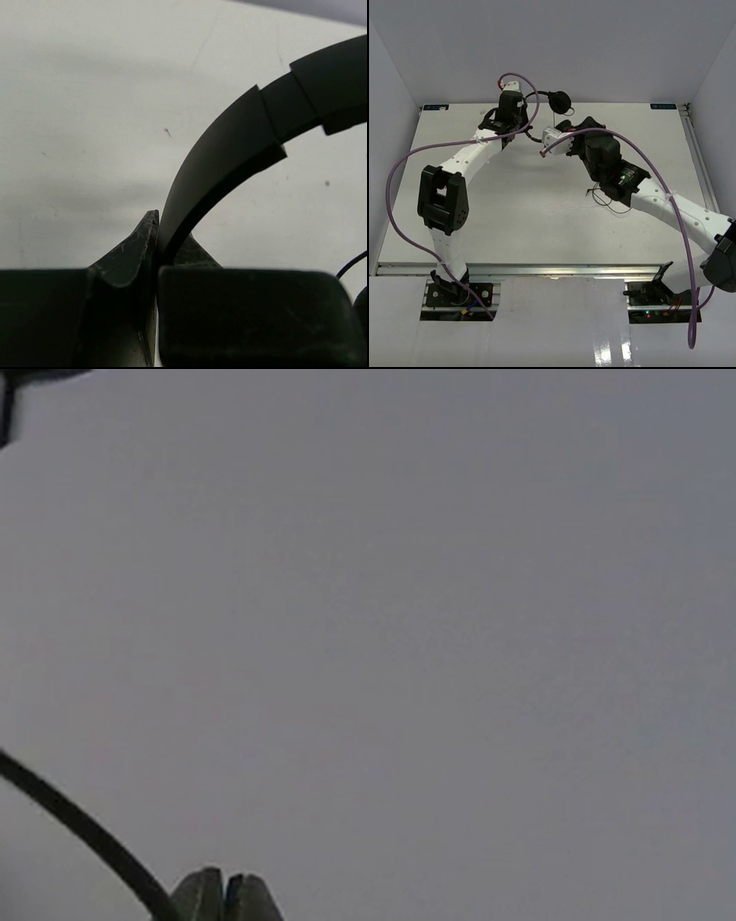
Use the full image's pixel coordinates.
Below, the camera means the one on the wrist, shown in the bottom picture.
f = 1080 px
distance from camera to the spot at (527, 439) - 52.6cm
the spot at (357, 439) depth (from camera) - 53.5cm
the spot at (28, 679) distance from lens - 62.2cm
